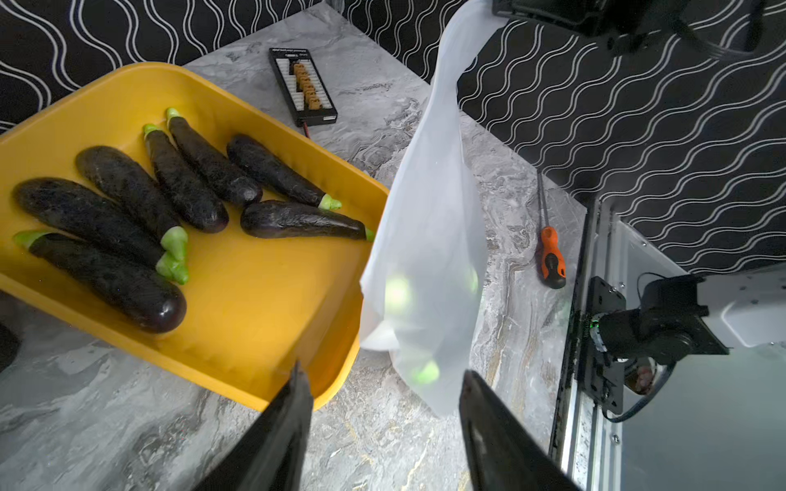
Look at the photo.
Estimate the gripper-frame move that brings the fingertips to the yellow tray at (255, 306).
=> 0.146 meters to the left, 0.119 meters down, 0.176 meters forward
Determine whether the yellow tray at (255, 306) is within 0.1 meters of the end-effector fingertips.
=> no
